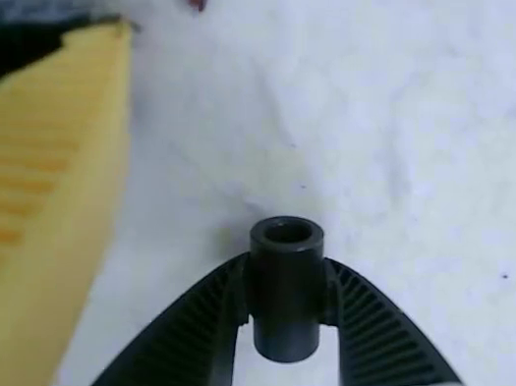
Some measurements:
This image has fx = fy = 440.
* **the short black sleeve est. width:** 2 cm.
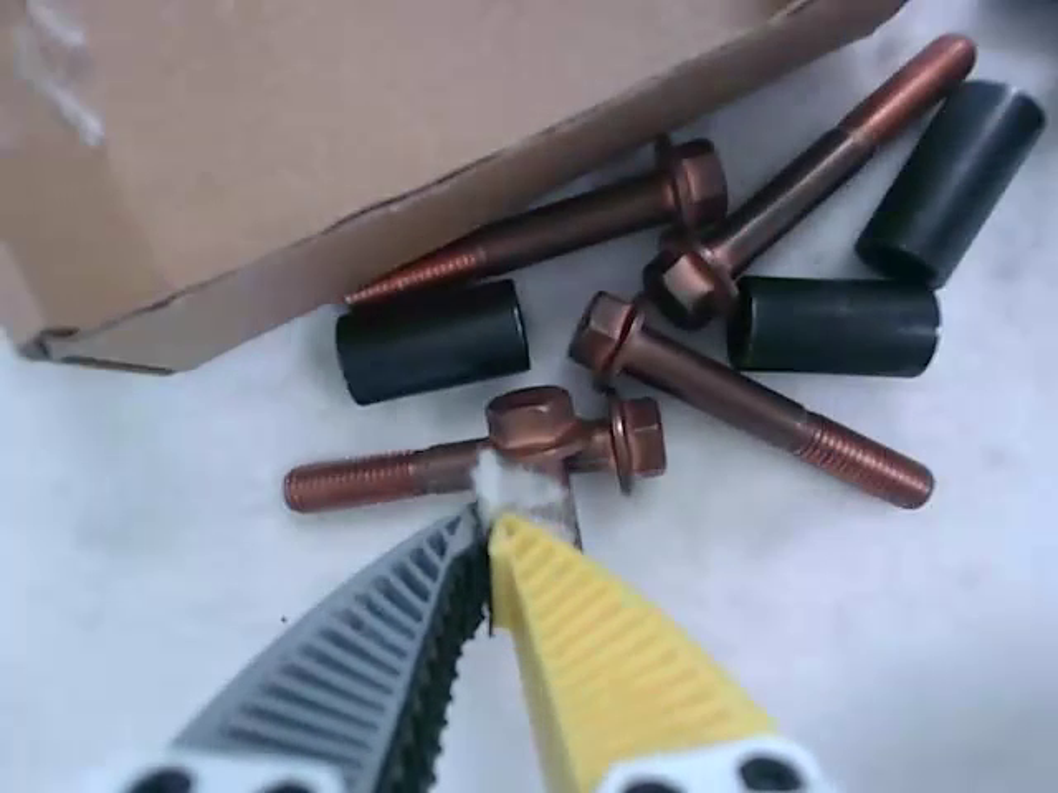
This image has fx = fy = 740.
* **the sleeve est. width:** 2 cm.
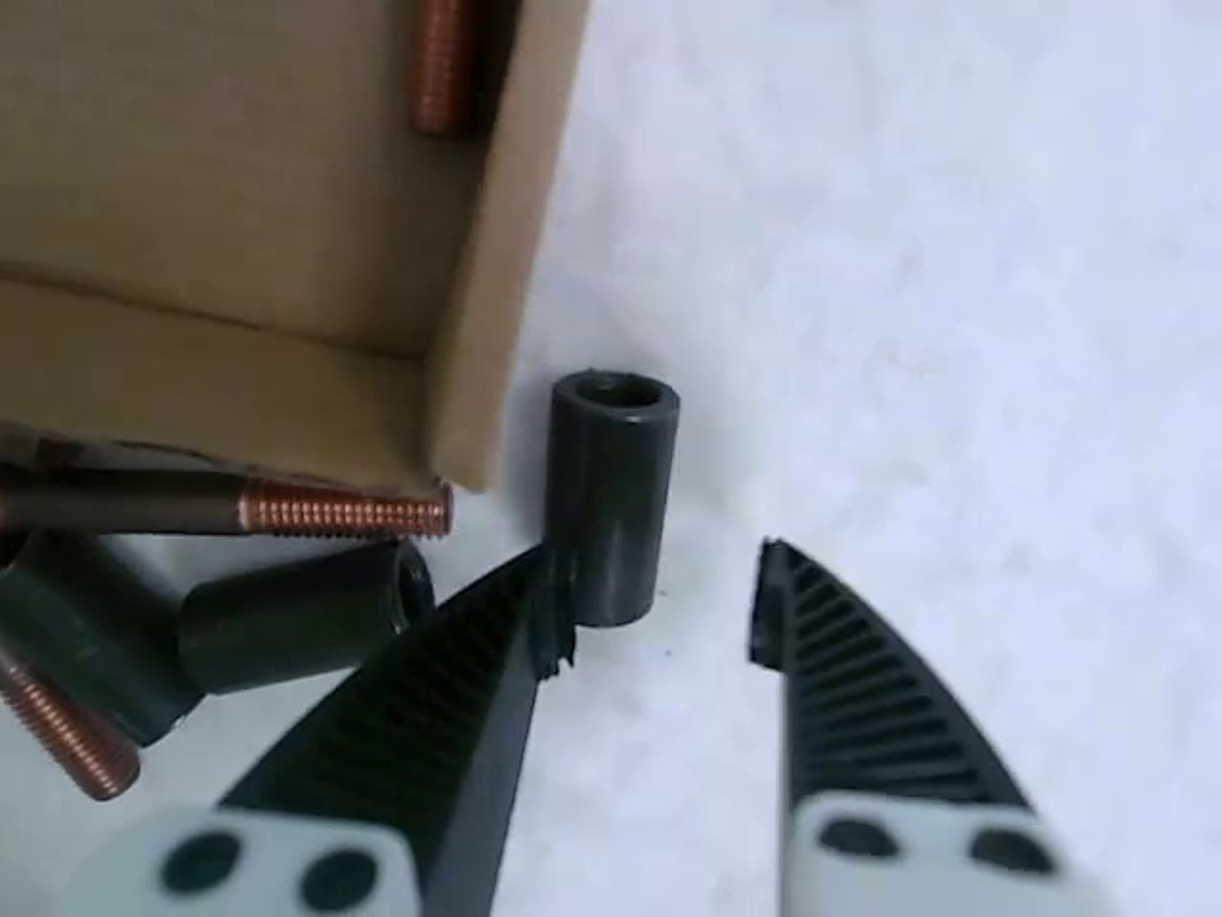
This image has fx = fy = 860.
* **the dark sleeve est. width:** 2 cm.
